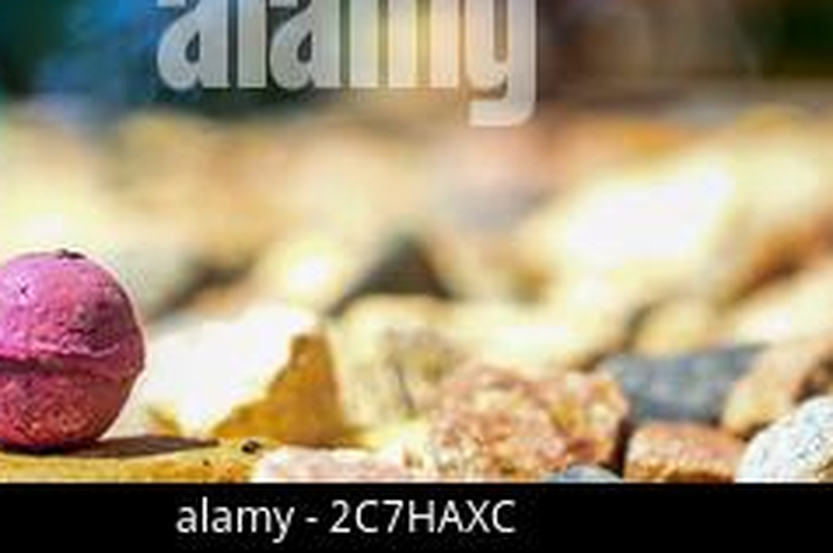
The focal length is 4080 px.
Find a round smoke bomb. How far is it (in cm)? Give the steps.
Position in the image: (47, 351)
Edge pixels: (5, 446), (89, 260)
Apparent span = sqrt((89 - 5)^2 + (446 - 260)^2) = 204 px
Actual span: about 3.0 cm
Depth = focal length * actual span / apparent span = 4080 * 3.0 / 204 = 60.0 cm
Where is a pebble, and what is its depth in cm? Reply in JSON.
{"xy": [57, 467], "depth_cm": 59.3}
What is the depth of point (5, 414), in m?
0.60
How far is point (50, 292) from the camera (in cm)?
60.7
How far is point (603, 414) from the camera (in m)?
0.64
